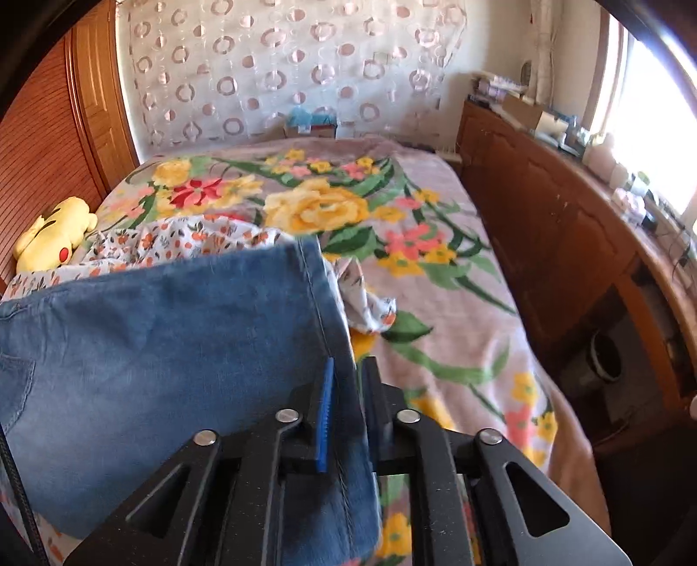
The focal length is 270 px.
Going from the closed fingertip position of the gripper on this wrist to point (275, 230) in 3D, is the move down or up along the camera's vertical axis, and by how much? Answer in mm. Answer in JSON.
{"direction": "up", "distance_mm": 175}

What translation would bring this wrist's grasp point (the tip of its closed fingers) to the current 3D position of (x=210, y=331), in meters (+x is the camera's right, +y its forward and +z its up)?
(-0.089, 0.028, 0.014)

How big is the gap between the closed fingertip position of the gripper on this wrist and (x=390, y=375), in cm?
34.3

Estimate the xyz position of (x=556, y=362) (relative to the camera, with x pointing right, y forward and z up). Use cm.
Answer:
(88.6, 84.8, -27.8)

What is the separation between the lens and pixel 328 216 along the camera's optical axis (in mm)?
693

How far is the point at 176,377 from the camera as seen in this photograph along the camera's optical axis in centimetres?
13.7

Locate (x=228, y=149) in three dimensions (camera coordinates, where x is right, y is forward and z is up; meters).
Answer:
(-0.532, 0.993, 0.662)

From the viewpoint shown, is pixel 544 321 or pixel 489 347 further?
pixel 544 321

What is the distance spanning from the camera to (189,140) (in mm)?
1467

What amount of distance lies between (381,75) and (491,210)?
108.7 cm

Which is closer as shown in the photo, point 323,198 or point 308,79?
point 323,198

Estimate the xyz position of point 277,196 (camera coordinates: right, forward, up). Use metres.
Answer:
(-0.207, 0.757, 0.304)

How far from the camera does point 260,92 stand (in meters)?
1.30

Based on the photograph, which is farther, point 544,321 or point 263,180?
point 544,321

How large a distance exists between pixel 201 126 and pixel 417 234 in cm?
175.1

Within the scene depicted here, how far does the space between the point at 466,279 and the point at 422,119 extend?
1469 millimetres

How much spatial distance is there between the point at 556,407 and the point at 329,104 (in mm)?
1883

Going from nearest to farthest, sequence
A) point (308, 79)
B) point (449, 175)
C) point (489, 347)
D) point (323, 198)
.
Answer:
point (489, 347) < point (323, 198) < point (449, 175) < point (308, 79)

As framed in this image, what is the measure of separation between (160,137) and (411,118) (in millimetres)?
1841

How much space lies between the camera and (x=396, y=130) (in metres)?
1.54

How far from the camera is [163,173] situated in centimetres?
83.9

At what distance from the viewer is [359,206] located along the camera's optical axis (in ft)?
2.41

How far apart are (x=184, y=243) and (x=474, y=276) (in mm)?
713

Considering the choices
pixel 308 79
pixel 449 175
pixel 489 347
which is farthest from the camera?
pixel 308 79

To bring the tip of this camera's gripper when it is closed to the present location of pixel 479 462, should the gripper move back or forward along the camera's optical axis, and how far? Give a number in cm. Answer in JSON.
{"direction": "back", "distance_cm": 7.5}

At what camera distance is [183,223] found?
57.0 cm

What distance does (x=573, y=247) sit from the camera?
2.455 ft
